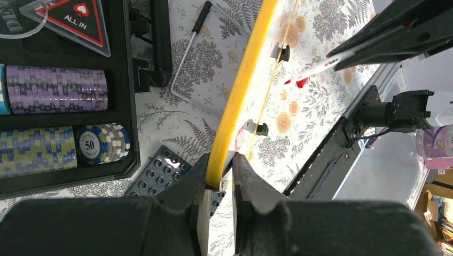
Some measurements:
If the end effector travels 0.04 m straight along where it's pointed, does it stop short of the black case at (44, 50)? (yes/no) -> yes
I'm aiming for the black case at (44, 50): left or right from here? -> left
